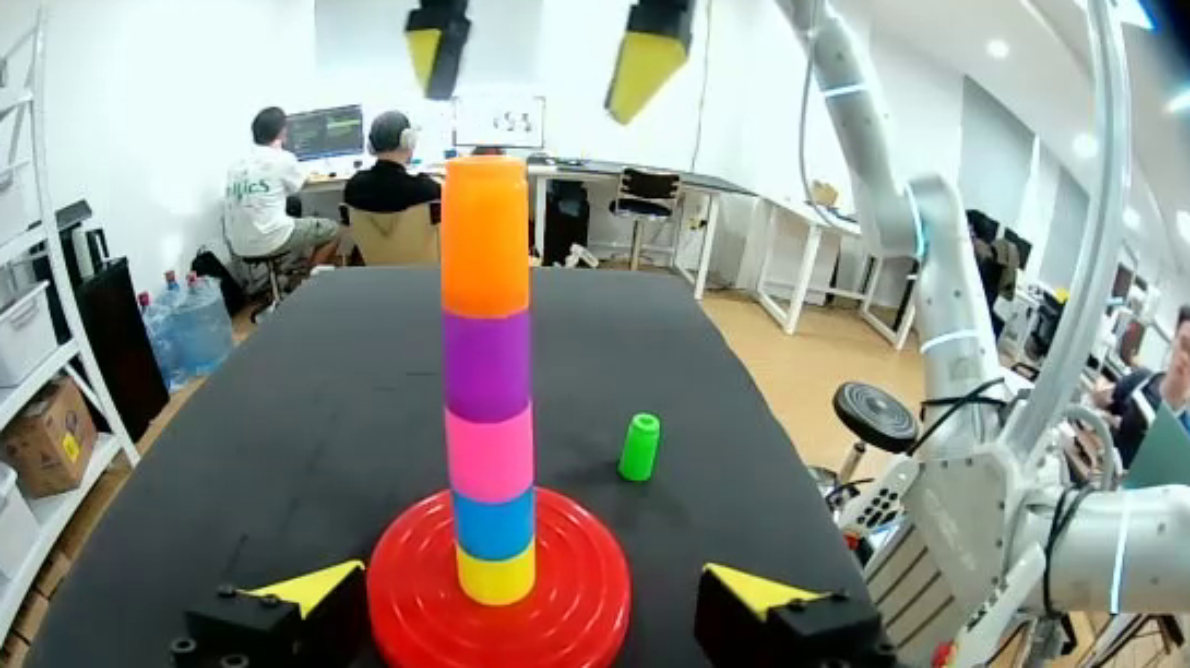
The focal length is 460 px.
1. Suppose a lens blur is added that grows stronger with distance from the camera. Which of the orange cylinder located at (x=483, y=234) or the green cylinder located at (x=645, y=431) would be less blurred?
the orange cylinder
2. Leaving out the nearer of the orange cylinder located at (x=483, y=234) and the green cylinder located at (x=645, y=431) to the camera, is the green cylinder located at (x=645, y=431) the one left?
yes
